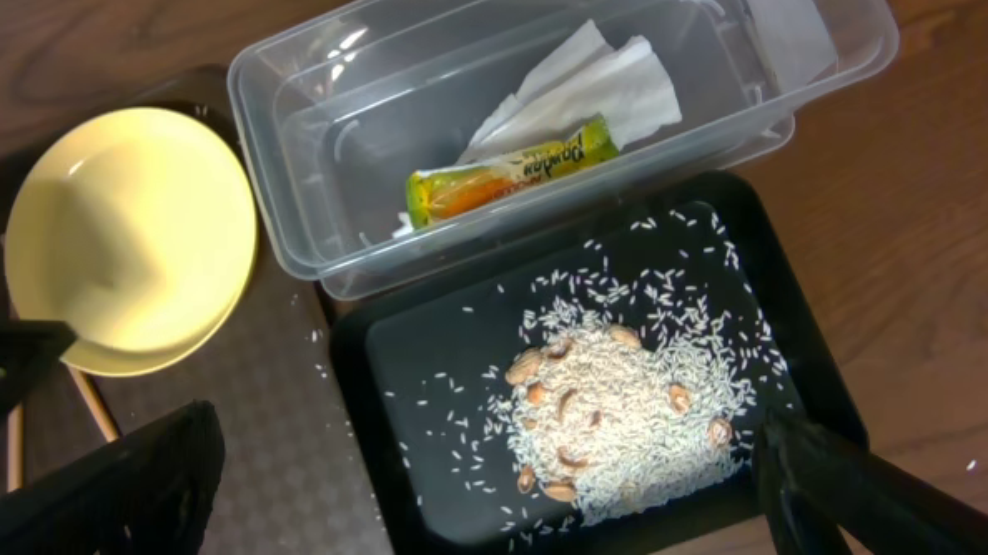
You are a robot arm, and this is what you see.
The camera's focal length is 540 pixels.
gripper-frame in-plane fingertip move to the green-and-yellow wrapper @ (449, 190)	left by 0.021 m, down by 0.030 m
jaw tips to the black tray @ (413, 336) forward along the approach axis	0.229 m
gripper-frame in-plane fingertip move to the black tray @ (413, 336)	left by 0.046 m, down by 0.126 m
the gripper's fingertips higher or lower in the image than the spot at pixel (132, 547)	higher
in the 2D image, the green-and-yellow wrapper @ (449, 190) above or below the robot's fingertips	above
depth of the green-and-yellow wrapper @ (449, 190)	0.329 m
